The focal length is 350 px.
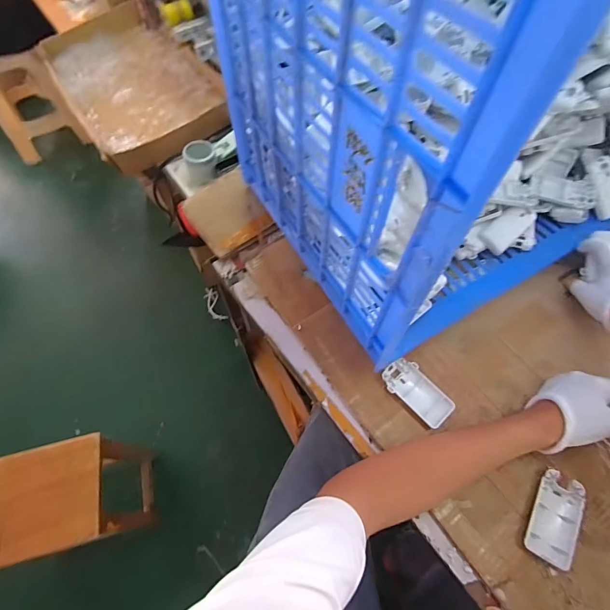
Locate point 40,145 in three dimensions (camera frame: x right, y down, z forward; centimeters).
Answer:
(-119.2, -72.1, 159.7)

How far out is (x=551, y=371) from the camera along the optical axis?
1.577 ft

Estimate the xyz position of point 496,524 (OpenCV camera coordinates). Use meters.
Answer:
(0.219, 0.250, 0.404)

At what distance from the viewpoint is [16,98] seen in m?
1.47

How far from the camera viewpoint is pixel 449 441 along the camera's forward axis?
450 millimetres

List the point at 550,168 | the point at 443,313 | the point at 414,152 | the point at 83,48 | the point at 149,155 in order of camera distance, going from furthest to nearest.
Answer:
1. the point at 83,48
2. the point at 149,155
3. the point at 550,168
4. the point at 443,313
5. the point at 414,152

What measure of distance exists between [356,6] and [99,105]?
30.49 inches

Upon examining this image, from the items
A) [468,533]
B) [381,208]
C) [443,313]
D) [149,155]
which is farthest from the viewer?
[149,155]

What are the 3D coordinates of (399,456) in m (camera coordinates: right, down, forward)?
(0.119, 0.189, 0.443)

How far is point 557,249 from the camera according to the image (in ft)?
1.81

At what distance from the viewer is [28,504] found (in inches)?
27.91

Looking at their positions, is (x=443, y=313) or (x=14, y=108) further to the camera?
(x=14, y=108)

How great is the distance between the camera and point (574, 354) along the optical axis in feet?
1.60

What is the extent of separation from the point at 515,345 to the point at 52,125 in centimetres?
197.4

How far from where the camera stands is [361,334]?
473mm

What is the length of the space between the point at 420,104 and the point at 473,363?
37.6 cm

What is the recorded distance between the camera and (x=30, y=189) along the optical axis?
154.0 cm

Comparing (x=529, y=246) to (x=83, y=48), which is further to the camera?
(x=83, y=48)

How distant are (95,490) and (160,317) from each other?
805mm

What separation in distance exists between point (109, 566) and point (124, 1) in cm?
156.9

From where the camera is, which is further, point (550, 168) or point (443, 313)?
point (550, 168)

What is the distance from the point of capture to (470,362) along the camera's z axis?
0.49 m

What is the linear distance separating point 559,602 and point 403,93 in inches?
20.15
